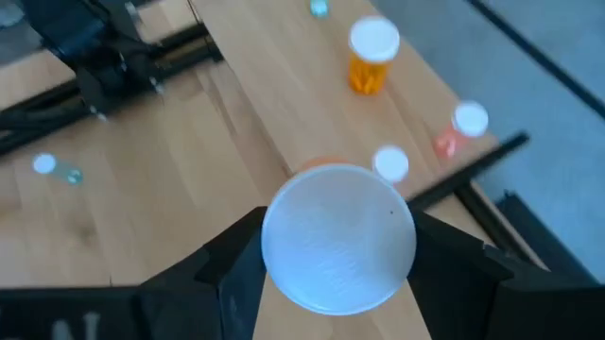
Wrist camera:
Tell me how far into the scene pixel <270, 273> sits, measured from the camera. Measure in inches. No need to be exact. 3 in
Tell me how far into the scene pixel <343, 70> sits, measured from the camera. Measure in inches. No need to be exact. 14 in
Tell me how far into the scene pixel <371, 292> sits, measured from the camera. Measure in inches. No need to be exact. 3 in
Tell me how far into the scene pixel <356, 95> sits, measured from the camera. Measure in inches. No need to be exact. 13 in
